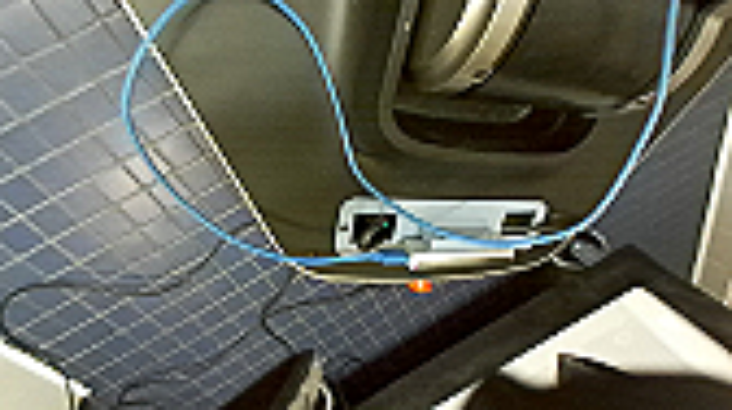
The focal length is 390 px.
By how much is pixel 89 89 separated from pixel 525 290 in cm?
103.2

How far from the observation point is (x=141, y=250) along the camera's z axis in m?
0.63

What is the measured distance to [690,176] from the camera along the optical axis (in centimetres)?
102.2

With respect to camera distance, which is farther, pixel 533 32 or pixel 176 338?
pixel 176 338

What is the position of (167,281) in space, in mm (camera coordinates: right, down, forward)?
(-332, 112, 672)

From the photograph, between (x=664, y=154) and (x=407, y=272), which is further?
(x=664, y=154)

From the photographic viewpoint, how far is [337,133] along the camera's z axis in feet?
0.92

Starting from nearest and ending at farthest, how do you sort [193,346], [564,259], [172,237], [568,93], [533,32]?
[533,32]
[568,93]
[172,237]
[193,346]
[564,259]

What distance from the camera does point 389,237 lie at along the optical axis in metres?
0.33

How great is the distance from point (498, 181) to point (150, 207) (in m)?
0.51

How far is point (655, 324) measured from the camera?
704mm

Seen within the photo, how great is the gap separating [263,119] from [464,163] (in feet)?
0.55

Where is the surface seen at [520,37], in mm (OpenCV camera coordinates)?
(82, -92, 199)

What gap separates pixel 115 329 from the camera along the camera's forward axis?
68.4cm

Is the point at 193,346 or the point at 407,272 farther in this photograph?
the point at 193,346

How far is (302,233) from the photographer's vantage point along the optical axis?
30.5 cm

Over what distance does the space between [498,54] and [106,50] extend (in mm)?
477

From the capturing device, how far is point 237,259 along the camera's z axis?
698 mm

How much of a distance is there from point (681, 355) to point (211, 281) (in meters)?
0.82

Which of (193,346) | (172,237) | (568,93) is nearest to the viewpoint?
(568,93)

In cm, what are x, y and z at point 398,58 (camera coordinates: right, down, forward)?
(2.4, -9.8, 24.5)

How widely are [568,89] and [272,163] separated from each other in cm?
19.8

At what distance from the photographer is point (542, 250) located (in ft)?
1.34
